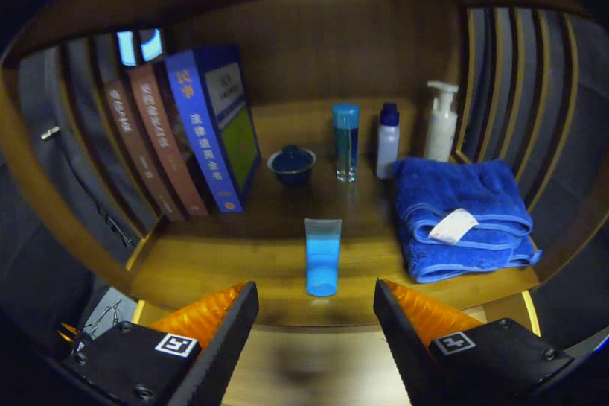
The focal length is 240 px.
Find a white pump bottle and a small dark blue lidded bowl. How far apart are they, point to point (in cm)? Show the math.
White pump bottle: at (442, 123), depth ≈ 30.7 cm
Small dark blue lidded bowl: at (291, 165), depth ≈ 34.6 cm
Difference in the image plane ≈ 22.9 cm
Depth difference = 34.6 - 30.7 = 3.9 cm
Total distance = √(difference in the image plane² + depth difference²) = √(22.9² + 3.9²) = 23.2 cm
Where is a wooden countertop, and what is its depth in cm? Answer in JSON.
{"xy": [208, 270], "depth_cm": 25.7}
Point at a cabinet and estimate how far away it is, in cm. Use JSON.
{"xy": [312, 367], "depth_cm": 16.3}
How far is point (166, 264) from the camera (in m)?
0.263
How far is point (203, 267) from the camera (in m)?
0.262
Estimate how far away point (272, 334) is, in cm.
19.3
